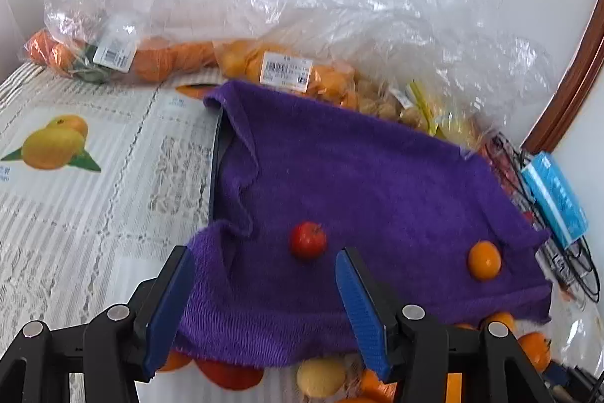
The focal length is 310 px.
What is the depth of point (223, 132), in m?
0.228
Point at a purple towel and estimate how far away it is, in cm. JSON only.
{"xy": [396, 193], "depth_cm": 27.0}
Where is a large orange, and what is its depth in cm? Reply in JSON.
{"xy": [374, 389], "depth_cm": 12.3}
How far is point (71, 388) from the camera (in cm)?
9.8
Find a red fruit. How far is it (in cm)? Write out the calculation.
Location: (308, 238)
Opposite edges: (308, 221), (308, 260)
Size in pixels = 260 - 221 = 39 px
Real size ≈ 2.4 cm
Distance from the camera = focal length × real size / size in pixels = 310 × 2.4 / 39 = 19.1 cm
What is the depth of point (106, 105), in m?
0.245
